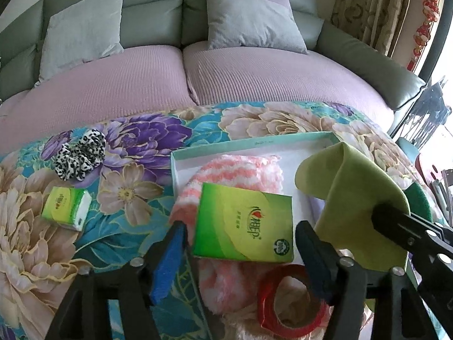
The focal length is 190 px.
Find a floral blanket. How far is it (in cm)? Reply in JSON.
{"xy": [138, 172], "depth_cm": 21.7}
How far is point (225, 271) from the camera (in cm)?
11.6
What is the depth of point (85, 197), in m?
0.168
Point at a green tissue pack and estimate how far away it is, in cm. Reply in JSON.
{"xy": [240, 224], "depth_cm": 11.5}
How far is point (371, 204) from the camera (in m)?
0.106
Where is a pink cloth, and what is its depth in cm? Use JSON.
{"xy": [234, 73], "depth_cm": 43.9}
